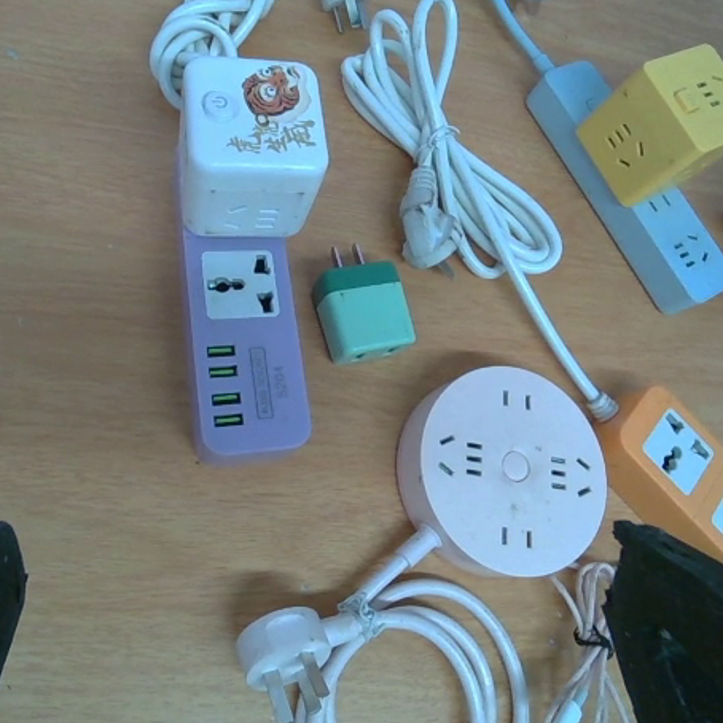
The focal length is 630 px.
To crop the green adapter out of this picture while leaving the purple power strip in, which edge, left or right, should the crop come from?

right

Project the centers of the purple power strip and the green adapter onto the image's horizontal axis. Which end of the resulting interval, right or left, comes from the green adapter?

right

